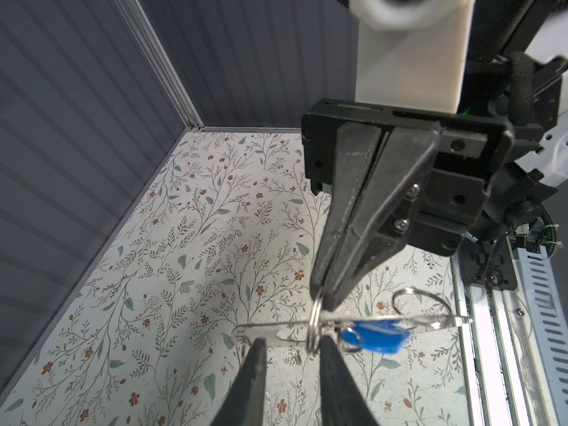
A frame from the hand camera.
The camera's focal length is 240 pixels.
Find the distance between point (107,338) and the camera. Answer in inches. 17.5 inches.
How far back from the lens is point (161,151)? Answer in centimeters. 73.3 centimeters.
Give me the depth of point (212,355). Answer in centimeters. 39.3 centimeters.
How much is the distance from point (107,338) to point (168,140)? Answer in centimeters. 52.6 centimeters.
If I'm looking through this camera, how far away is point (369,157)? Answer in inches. 4.3 inches.
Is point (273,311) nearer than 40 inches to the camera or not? Yes.
